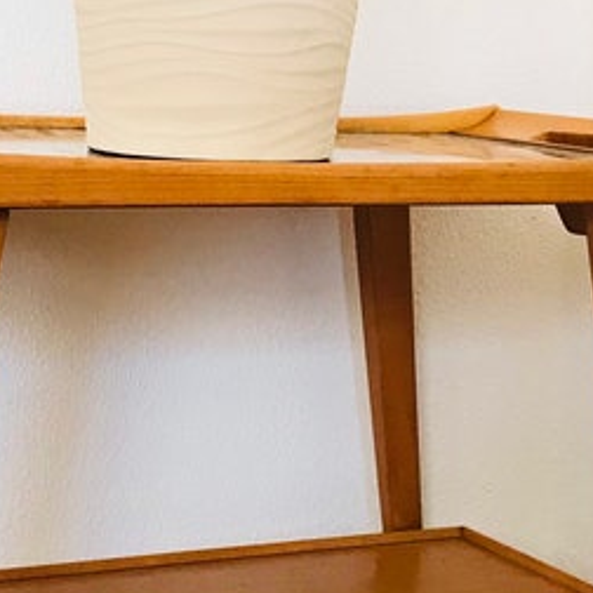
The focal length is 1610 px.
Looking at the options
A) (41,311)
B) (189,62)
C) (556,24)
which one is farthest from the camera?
(556,24)

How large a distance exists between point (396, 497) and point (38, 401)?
0.92 feet

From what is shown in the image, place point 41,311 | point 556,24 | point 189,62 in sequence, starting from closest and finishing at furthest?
point 189,62
point 41,311
point 556,24

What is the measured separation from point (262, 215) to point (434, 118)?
0.15 metres

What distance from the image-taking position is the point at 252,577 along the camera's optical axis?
1092mm

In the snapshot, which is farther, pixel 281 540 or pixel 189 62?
pixel 281 540

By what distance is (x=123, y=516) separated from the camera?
3.86 ft

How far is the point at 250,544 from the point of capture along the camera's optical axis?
1.18 metres

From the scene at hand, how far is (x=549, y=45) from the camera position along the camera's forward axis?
133cm

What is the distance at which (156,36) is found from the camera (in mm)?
837

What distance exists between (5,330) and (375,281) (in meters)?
0.27

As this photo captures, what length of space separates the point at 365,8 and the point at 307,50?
1.29ft

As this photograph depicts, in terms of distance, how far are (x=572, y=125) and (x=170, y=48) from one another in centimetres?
41

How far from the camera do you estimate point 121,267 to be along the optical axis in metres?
1.15

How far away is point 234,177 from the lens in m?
0.77

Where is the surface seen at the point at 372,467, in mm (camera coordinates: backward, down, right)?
(-1280, 133, 59)

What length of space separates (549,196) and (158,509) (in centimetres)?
45

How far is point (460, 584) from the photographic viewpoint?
1108mm

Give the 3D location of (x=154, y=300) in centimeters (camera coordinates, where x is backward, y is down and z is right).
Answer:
(-117, 0, -10)

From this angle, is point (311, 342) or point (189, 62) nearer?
point (189, 62)

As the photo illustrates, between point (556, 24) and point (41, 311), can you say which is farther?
point (556, 24)

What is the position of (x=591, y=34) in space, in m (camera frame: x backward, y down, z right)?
(-1.33, -0.22, 0.24)

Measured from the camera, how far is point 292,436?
4.07 ft
